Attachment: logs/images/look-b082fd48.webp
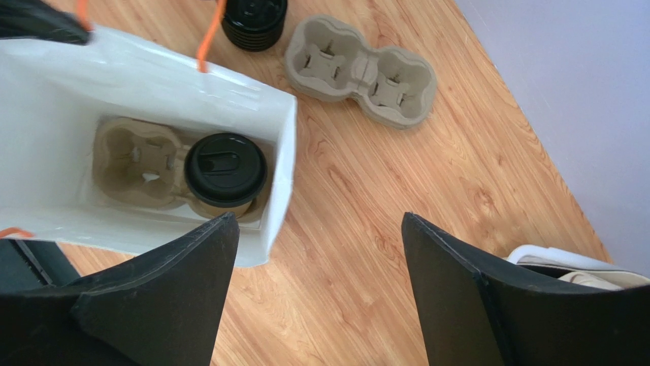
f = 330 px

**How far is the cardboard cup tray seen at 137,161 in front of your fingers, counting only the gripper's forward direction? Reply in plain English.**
Around 0.182 metres forward.

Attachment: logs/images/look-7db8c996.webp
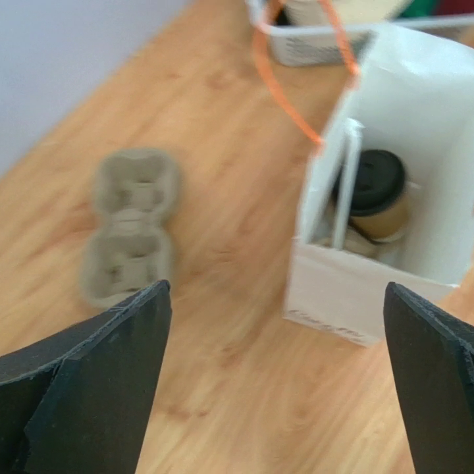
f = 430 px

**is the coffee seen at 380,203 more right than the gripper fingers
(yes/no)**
Yes

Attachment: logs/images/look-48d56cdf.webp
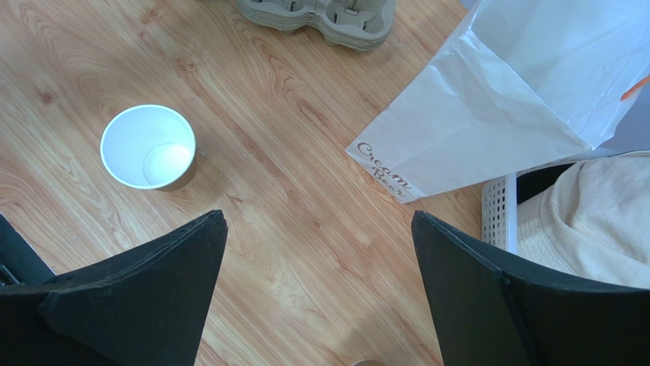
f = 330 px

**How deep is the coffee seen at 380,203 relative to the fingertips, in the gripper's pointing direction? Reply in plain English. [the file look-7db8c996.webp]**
That'd be 0.250 metres.

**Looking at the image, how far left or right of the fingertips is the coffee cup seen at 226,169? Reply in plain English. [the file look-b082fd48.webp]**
0.098 metres to the left.

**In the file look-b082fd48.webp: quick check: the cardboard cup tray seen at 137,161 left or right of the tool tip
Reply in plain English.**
Pretty sure it's left.

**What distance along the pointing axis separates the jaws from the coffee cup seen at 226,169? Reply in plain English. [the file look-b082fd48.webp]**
0.143 metres in the pointing direction.

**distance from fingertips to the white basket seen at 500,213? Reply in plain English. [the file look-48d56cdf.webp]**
Looks like 0.348 metres.

